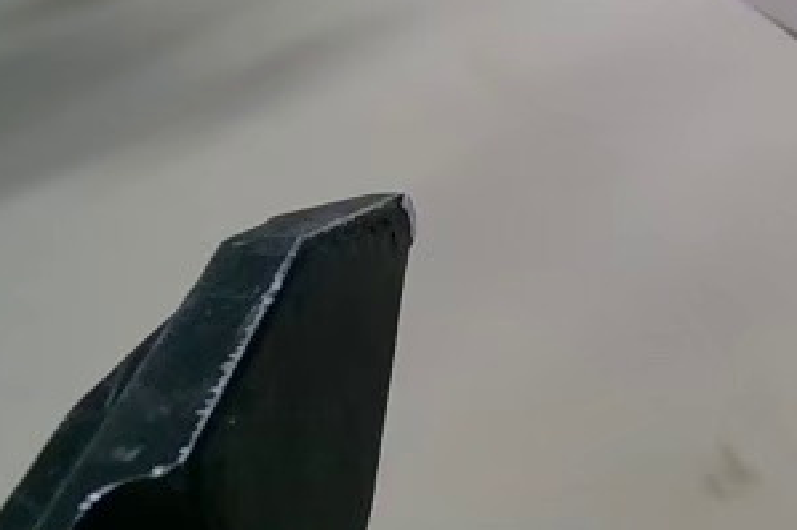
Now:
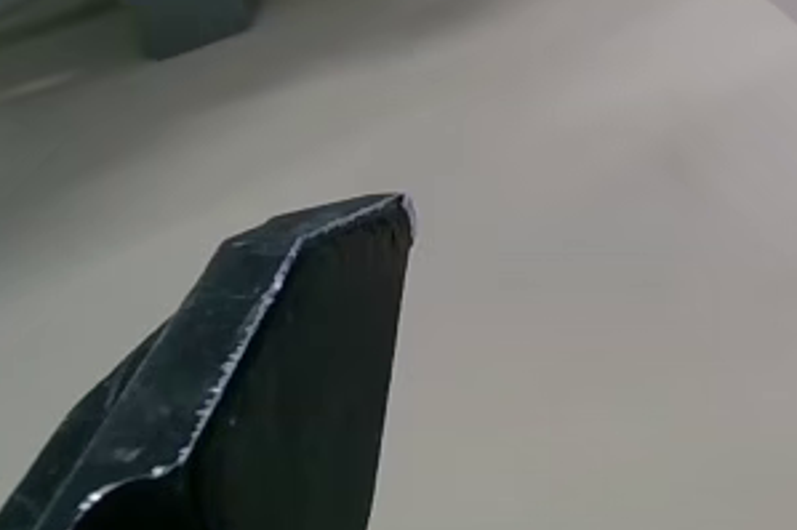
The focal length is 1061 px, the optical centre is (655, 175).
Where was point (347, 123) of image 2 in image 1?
[138, 47]
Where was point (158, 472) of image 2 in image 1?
on the gripper
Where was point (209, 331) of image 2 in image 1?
on the gripper
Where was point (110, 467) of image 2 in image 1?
on the gripper
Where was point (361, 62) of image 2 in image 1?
out of view
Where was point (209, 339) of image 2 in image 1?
on the gripper
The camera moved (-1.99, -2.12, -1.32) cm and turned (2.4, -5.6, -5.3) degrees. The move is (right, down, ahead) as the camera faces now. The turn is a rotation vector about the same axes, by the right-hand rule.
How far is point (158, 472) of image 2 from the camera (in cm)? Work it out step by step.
Same point in image 1: it moves with the camera, so can't triangulate
Estimated depth ≈ 5.7 cm
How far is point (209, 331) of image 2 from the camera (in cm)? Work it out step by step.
Same point in image 1: it moves with the camera, so can't triangulate
Estimated depth ≈ 6.6 cm
